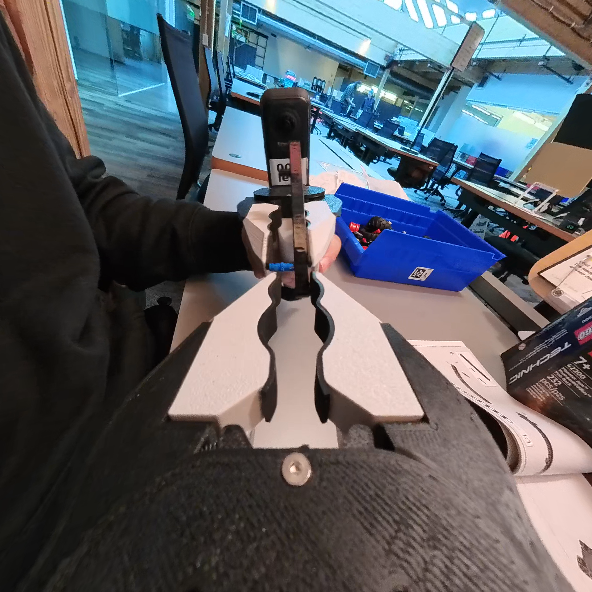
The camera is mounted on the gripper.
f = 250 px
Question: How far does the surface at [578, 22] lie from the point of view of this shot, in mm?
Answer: 4078 mm

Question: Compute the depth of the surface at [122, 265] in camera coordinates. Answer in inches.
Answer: 11.7 in

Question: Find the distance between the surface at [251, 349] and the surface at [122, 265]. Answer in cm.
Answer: 29.3 cm

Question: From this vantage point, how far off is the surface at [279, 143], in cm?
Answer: 23.8 cm

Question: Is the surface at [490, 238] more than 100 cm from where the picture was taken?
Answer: yes

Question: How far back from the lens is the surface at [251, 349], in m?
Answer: 0.082 m

